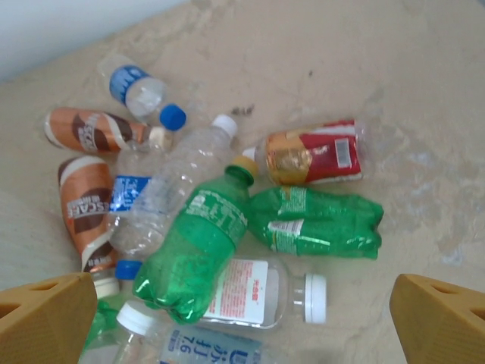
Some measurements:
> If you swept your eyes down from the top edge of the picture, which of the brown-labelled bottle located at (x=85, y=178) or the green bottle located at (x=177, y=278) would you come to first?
the brown-labelled bottle
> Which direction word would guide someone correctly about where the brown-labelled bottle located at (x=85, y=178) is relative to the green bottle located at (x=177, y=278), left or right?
left
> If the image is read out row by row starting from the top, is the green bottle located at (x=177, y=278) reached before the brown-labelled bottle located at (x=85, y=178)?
no
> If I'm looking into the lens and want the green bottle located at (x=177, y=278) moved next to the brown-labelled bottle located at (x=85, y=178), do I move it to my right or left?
right
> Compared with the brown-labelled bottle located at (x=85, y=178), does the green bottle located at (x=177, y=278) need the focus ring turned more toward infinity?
no
